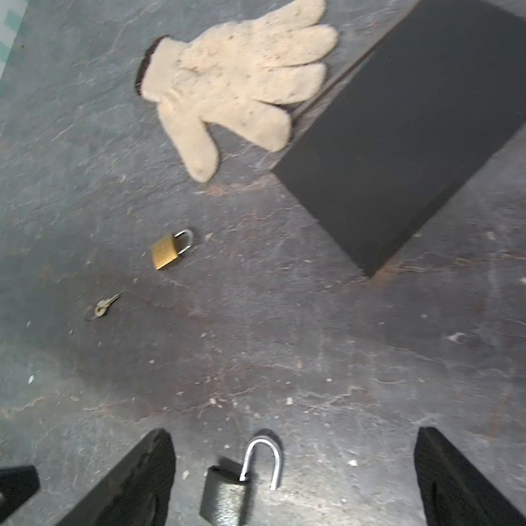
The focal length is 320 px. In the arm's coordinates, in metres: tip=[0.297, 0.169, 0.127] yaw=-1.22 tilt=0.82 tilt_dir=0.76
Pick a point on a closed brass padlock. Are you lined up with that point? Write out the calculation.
Closed brass padlock: pixel (165, 250)
Going straight down, the gripper lands at: (365, 406)
Gap right in the image ≈ -0.164 m
Gap up in the image ≈ 0.116 m
Image right, in the arm's axes = (cos(yaw), sin(yaw)) = (cos(-1.22), sin(-1.22)) = (0.344, -0.939)
Image up, in the arm's axes = (-sin(yaw), cos(yaw)) = (0.939, 0.344)
Move = gap right * image right + gap up * image up = -0.164 * (0.344, -0.939) + 0.116 * (0.939, 0.344) = (0.053, 0.194) m
New position = tip + move = (0.297, 0.169) + (0.053, 0.194) = (0.350, 0.363) m
Distance to move = sqrt(0.053^2 + 0.194^2) = 0.201 m
Lined up (within 0.02 m)? 0.201 >= 0.02, so no
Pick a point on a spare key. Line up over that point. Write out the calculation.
Spare key: pixel (103, 307)
Going straight down, the gripper lands at: (365, 406)
Gap right in the image ≈ -0.250 m
Gap up in the image ≈ 0.077 m
Image right, in the arm's axes = (cos(yaw), sin(yaw)) = (cos(-1.22), sin(-1.22)) = (0.344, -0.939)
Image up, in the arm's axes = (-sin(yaw), cos(yaw)) = (0.939, 0.344)
Move = gap right * image right + gap up * image up = -0.250 * (0.344, -0.939) + 0.077 * (0.939, 0.344) = (-0.014, 0.261) m
New position = tip + move = (0.297, 0.169) + (-0.014, 0.261) = (0.283, 0.430) m
Distance to move = sqrt((-0.014)^2 + 0.261^2) = 0.261 m
Lined up before the move (within 0.02 m)? 0.261 >= 0.02, so no
